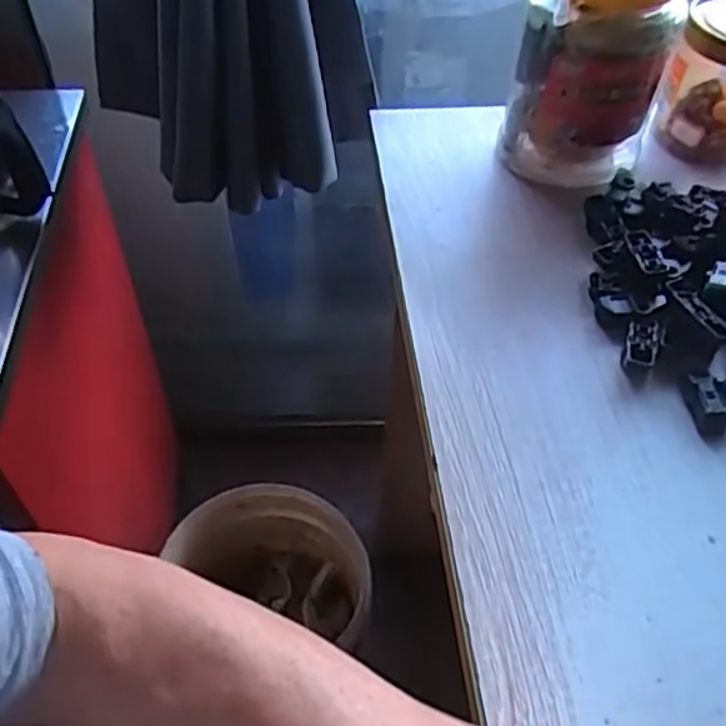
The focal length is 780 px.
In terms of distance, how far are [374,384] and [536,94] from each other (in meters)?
0.832

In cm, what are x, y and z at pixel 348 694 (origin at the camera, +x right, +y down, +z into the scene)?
(-0.6, 14.0, 32.4)

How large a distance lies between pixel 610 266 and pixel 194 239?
2.978 feet

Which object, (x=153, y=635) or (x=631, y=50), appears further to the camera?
(x=631, y=50)

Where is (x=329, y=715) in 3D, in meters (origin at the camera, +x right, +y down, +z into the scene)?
(-0.014, 0.145, 0.315)

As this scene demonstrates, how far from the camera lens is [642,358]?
0.485m

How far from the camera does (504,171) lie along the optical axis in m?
0.635

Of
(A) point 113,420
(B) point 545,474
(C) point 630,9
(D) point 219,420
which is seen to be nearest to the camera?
(B) point 545,474

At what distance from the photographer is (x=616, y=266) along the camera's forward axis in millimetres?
541

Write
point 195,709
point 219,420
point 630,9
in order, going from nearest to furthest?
1. point 195,709
2. point 630,9
3. point 219,420

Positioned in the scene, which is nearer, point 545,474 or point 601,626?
point 601,626

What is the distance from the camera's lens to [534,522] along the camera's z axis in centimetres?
43.0

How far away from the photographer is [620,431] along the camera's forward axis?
1.554 feet

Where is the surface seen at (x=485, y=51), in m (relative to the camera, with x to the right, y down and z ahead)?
(0.183, -0.462, 1.169)

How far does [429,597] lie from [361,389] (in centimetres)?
39.0

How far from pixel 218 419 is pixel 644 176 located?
87.4 centimetres

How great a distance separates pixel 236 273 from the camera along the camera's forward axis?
4.471 ft

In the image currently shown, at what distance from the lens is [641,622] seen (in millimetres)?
394

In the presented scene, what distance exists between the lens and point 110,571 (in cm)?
34.6

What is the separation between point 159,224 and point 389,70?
44.0 cm

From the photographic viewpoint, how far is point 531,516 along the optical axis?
0.432 meters

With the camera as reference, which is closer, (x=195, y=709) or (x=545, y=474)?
(x=195, y=709)

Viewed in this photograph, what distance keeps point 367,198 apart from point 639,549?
868 mm
